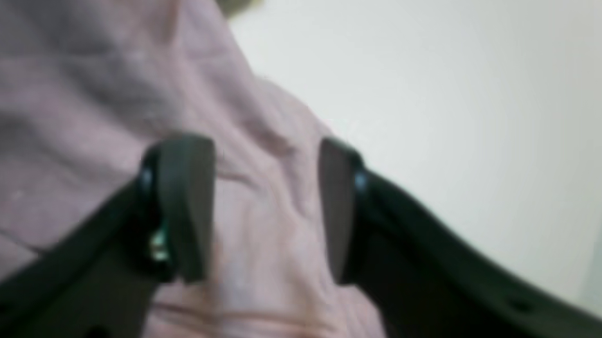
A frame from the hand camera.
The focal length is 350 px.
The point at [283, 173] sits 201 millimeters from the camera.
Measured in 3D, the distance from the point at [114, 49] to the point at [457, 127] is 219 millimeters.
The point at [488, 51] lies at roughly 271 millimeters from the camera.
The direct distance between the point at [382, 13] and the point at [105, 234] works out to 219 millimeters.
